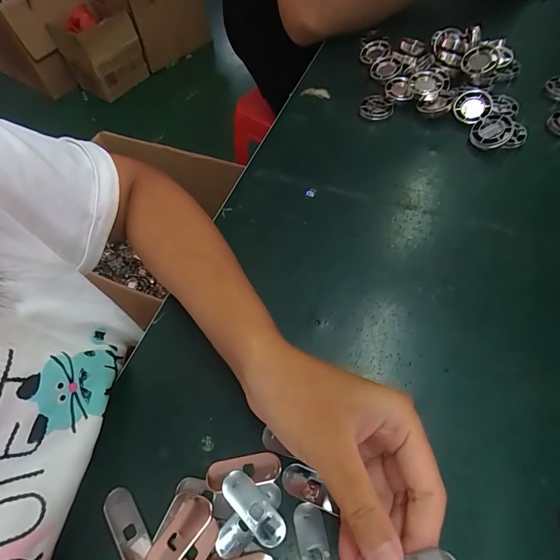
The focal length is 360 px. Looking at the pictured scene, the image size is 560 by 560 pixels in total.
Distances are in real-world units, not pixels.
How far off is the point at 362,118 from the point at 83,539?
1.545 ft

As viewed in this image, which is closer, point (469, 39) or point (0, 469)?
point (0, 469)

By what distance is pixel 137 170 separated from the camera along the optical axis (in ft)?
1.07

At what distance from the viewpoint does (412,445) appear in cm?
17.6

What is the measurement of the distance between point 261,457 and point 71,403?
0.13 m

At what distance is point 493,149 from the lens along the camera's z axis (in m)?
0.39

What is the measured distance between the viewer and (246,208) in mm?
370

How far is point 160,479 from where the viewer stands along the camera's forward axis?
247mm

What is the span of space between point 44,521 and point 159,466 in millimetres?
70

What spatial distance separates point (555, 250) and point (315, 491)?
0.29m

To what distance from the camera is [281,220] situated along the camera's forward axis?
357 millimetres

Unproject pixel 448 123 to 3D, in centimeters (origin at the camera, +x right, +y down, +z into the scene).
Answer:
(19.5, -18.1, 41.4)

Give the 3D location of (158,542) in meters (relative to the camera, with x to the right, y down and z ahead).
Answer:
(-0.077, 0.166, 0.226)

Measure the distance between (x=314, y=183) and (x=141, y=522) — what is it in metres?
0.33

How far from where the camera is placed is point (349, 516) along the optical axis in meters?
0.16

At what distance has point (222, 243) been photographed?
0.930ft

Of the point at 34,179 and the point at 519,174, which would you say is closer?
the point at 34,179

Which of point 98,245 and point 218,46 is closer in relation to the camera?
point 98,245

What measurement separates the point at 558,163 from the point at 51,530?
53.8 centimetres

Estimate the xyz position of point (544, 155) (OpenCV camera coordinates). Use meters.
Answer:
(0.292, -0.137, 0.396)

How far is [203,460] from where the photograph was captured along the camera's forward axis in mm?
250

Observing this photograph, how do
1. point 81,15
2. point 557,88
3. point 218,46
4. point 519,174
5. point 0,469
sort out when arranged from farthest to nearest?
point 218,46 → point 81,15 → point 557,88 → point 519,174 → point 0,469

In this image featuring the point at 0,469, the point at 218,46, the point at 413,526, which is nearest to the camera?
the point at 413,526
